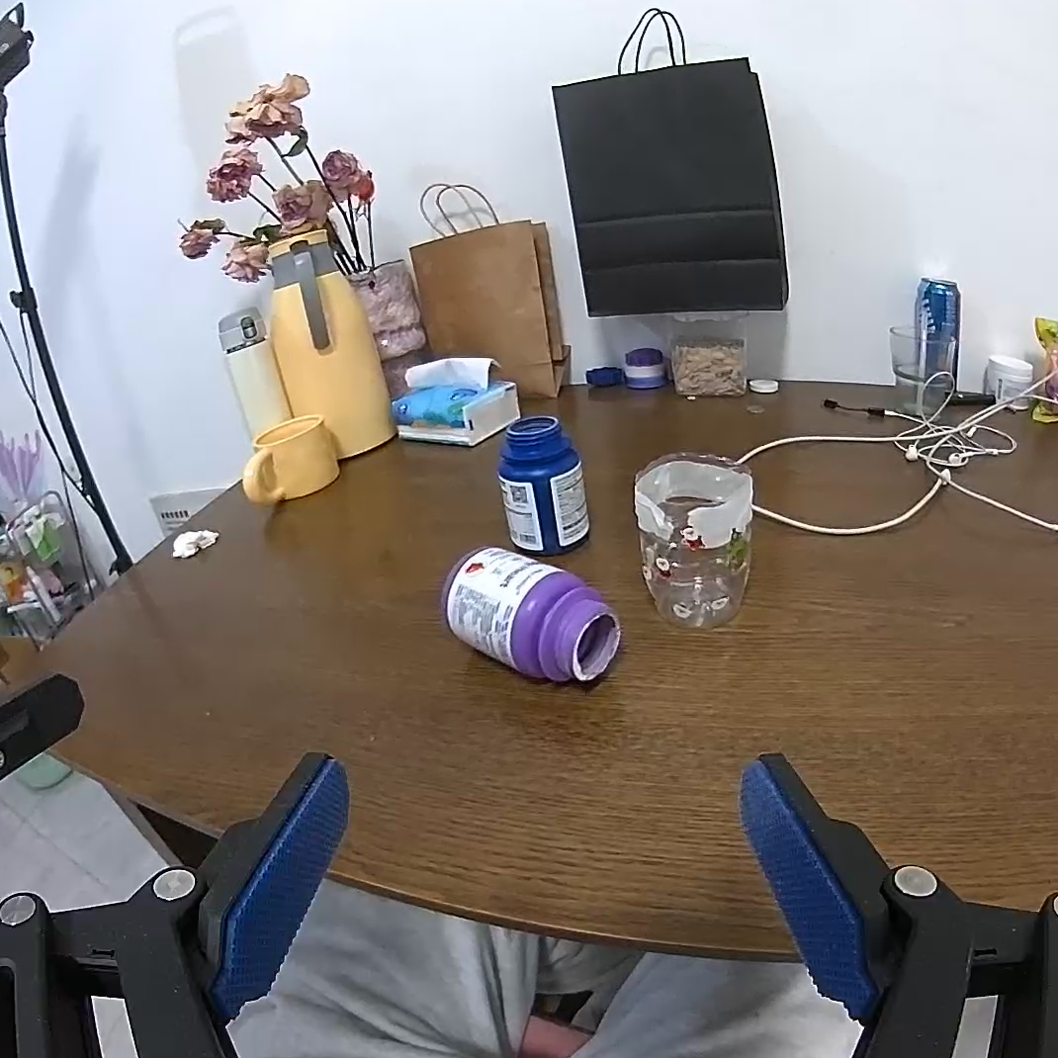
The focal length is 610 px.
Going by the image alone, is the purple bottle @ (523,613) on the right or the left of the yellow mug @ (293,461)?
right
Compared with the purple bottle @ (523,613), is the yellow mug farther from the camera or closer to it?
farther
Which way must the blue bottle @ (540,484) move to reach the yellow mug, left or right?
left
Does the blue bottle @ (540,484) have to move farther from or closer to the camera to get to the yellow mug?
farther
